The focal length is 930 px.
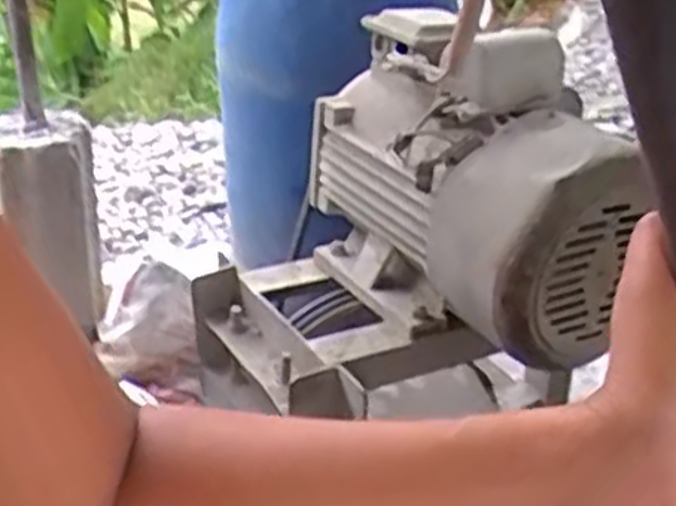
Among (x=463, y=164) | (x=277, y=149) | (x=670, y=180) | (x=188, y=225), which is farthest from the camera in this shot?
(x=188, y=225)

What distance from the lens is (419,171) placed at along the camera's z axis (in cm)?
97.4

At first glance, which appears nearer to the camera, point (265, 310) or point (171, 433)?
point (171, 433)

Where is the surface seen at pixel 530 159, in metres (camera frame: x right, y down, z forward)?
(0.186, -0.090, 0.891)

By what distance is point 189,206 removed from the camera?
2878 mm

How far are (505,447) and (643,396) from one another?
0.193ft

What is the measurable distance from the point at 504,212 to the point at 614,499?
585 mm

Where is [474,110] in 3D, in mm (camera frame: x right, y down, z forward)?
(140, -147, 951)

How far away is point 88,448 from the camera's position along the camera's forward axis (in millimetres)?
366

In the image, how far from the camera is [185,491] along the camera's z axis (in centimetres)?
38.7

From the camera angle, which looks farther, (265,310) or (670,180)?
(265,310)

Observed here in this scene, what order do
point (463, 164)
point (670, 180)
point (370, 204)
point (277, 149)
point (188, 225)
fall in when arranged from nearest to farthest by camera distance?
point (670, 180) < point (463, 164) < point (370, 204) < point (277, 149) < point (188, 225)

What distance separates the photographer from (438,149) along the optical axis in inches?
37.89

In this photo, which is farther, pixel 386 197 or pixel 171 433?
pixel 386 197

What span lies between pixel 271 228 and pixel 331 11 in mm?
395

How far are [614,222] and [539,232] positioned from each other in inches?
2.80

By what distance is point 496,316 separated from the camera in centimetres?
92.3

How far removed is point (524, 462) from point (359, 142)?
747 millimetres

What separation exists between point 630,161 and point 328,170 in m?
0.430

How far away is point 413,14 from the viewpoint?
103.2cm

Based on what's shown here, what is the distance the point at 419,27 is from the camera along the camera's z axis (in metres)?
1.022

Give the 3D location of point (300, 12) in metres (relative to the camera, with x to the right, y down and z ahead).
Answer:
(-0.065, -0.410, 1.582)

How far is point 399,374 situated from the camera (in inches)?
44.35
